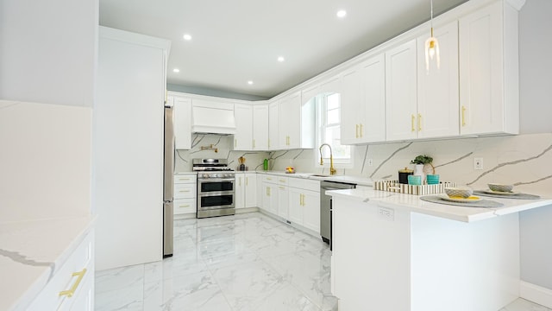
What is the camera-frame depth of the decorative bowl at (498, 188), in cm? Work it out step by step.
Edge pixels: (488, 186), (513, 188)
Physical span across the view ≈ 18.9 cm
Apparent span = sqrt((513 - 488)^2 + (188 - 186)^2) = 25 px
Focal length ≈ 250 px
Depth = focal length * physical span / apparent span = 250 * 18.9 / 25 = 189.0 cm
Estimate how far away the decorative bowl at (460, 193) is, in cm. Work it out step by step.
Edge pixels: (444, 191), (472, 192)
Physical span across the view ≈ 17.5 cm
Apparent span = sqrt((472 - 444)^2 + (192 - 191)^2) = 28 px
Depth = focal length * physical span / apparent span = 250 * 17.5 / 28 = 156.2 cm
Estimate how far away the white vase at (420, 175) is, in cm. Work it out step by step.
Edge pixels: (420, 164), (420, 184)
Physical span across the view ≈ 21.3 cm
Apparent span = 184 - 164 = 20 px
Depth = focal length * physical span / apparent span = 250 * 21.3 / 20 = 266.2 cm
